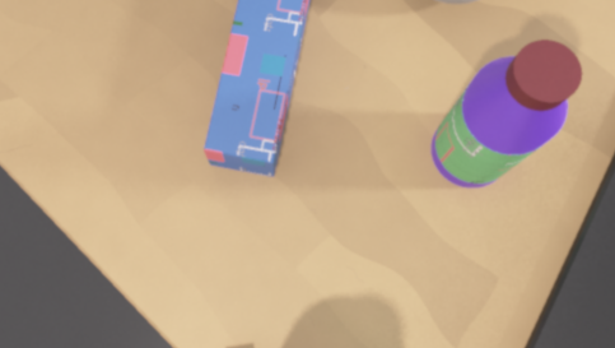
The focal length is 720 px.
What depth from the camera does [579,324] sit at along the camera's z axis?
436mm

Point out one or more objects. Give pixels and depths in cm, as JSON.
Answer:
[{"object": "bottle", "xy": [506, 114], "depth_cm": 35.3}, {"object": "box", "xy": [268, 31], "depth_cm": 44.1}]

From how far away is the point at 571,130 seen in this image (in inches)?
18.68

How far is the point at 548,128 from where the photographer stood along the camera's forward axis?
0.359 meters

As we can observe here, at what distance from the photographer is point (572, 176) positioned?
18.42 inches

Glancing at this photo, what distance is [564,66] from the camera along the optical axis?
1.089 feet

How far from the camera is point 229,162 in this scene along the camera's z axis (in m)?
0.443

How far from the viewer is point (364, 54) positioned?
0.482 m

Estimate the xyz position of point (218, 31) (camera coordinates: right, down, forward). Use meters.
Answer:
(-0.061, -0.097, 0.483)

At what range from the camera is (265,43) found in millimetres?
439
